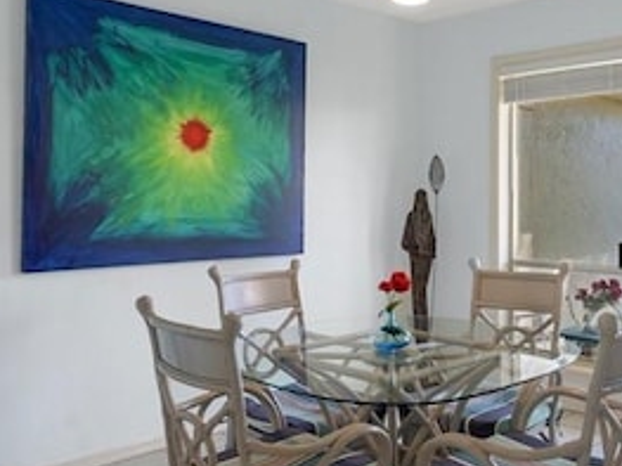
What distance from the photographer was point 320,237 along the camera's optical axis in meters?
4.30

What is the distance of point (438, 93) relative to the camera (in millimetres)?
4753

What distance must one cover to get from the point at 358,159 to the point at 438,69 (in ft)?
3.05

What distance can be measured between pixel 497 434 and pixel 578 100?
2575 millimetres

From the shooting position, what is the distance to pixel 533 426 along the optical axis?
2.54m

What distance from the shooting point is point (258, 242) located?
3942mm

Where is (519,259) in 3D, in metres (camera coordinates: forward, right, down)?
(4.50, 1.41, 0.17)

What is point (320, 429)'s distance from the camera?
2534 millimetres

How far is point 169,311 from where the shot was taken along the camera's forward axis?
3659 millimetres

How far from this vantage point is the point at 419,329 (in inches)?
118

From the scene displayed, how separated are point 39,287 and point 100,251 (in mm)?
298

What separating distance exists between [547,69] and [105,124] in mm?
2604

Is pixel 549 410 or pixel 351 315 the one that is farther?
pixel 351 315

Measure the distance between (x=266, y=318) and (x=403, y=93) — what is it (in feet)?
6.17

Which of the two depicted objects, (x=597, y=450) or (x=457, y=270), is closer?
(x=597, y=450)

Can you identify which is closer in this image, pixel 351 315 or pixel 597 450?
pixel 597 450

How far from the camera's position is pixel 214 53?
3706 millimetres

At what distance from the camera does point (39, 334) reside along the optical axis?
3311 mm

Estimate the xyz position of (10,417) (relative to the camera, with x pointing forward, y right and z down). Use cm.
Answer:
(324, -128, 79)

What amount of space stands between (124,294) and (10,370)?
1.91 feet

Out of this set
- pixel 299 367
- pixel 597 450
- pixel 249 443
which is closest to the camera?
pixel 249 443

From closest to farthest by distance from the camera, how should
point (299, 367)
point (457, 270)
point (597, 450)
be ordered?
point (299, 367)
point (597, 450)
point (457, 270)

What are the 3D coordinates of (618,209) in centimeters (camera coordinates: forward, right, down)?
(396, 185, -14)
